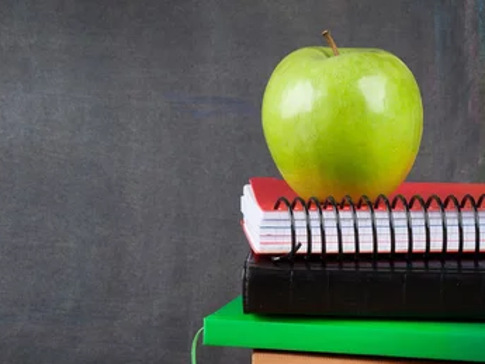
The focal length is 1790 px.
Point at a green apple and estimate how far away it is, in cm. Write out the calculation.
Position in the image: (342, 121)
Edge pixels: (266, 89), (416, 152)
Size in pixels = sqrt((416 - 266)**2 + (152 - 89)**2) = 163 px
Physical size ~ 7.7 cm
Distance from the camera = focal length * physical size / size in pixels = 1790 * 7.7 / 163 = 84.6 cm
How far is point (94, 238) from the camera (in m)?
1.092
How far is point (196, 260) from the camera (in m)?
1.097
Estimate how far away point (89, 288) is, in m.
1.100
